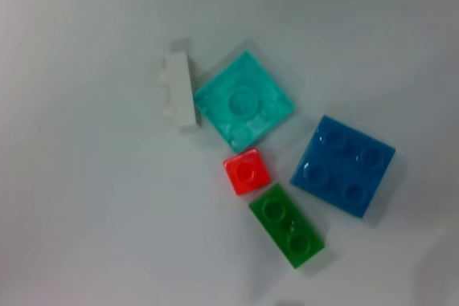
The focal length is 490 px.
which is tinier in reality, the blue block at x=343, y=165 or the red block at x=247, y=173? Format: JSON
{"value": "red block"}
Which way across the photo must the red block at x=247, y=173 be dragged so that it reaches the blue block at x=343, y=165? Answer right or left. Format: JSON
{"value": "right"}
